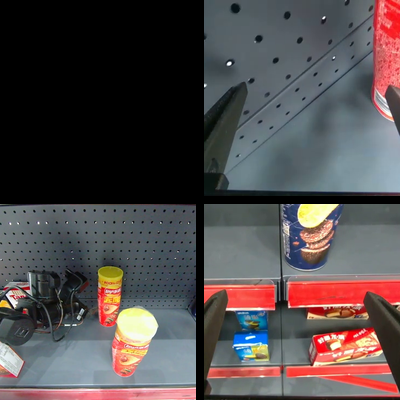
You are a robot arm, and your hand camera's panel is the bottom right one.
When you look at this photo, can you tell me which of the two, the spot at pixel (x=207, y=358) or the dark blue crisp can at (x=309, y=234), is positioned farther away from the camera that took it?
The dark blue crisp can at (x=309, y=234)
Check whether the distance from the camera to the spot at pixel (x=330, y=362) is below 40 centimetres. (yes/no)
No
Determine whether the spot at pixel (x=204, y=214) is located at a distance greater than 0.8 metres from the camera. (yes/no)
No
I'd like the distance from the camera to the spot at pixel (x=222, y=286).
24.5 centimetres
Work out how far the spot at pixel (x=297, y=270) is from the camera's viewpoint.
26.1 centimetres
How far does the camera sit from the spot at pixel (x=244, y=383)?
62.7 centimetres
